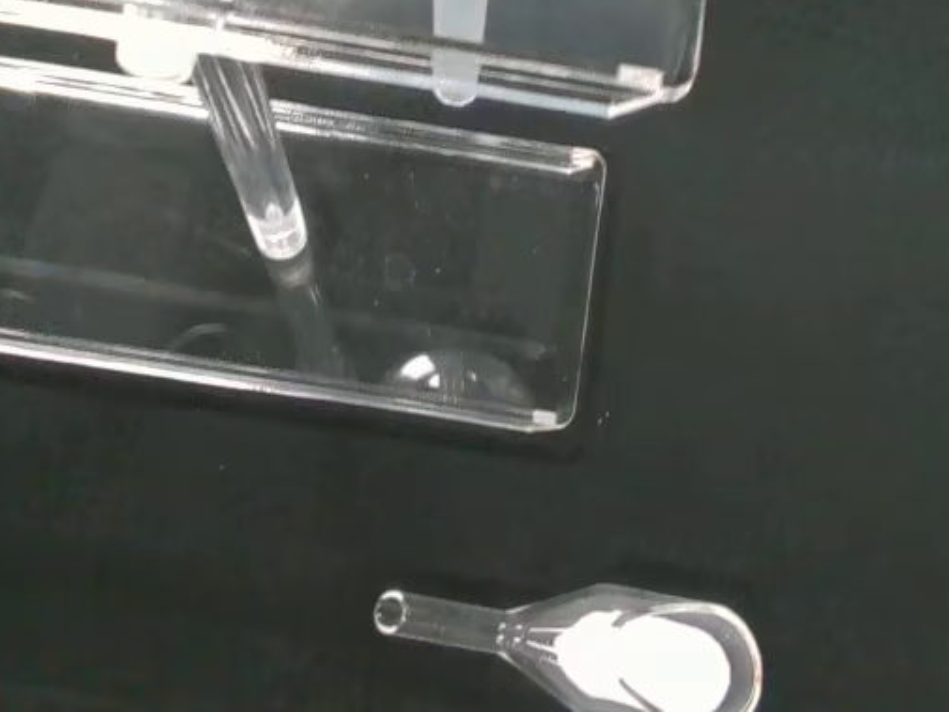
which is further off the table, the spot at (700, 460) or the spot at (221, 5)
The spot at (221, 5).

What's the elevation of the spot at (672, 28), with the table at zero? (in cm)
18.6 cm.

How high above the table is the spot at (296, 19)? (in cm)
18.3 cm.

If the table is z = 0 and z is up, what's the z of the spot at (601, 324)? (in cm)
0.0 cm.

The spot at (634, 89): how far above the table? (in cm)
18.4 cm.

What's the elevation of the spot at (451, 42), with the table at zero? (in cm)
18.4 cm.

